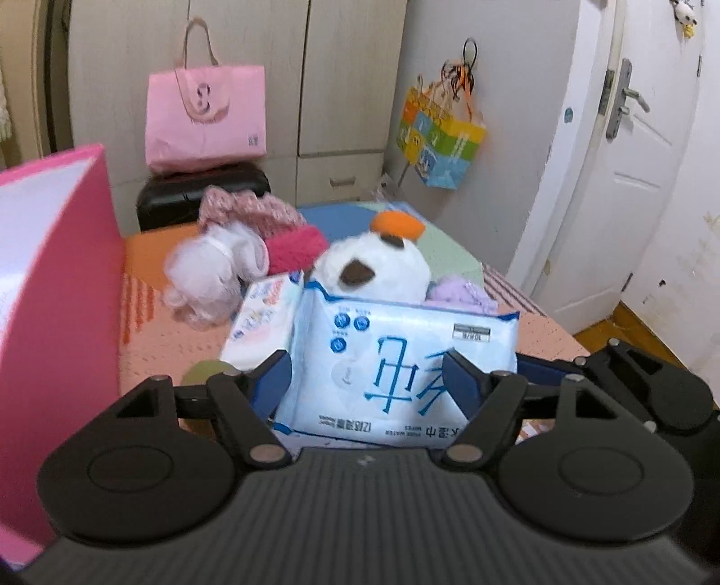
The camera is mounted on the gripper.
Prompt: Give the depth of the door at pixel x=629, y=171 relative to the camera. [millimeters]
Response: Around 735 mm.

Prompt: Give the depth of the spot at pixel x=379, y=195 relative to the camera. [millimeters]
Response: Around 1194 mm.

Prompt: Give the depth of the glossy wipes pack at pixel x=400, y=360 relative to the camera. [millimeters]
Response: Around 166 mm.

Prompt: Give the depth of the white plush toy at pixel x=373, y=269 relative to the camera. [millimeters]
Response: Around 195 mm.

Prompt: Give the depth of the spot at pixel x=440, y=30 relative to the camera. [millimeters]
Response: Around 819 mm.

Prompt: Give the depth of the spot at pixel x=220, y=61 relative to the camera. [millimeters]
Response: Around 725 mm.

